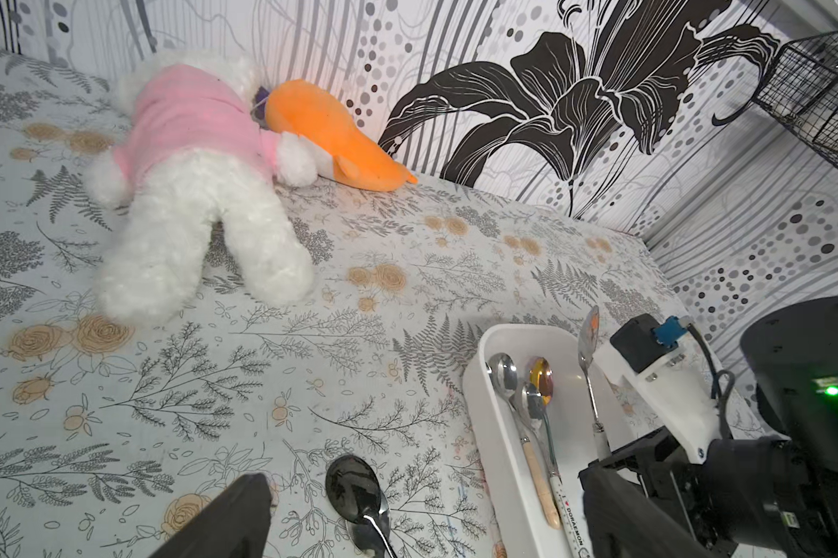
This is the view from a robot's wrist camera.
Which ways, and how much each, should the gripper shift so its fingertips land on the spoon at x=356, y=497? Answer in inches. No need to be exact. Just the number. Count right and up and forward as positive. (-2, -7, +5)
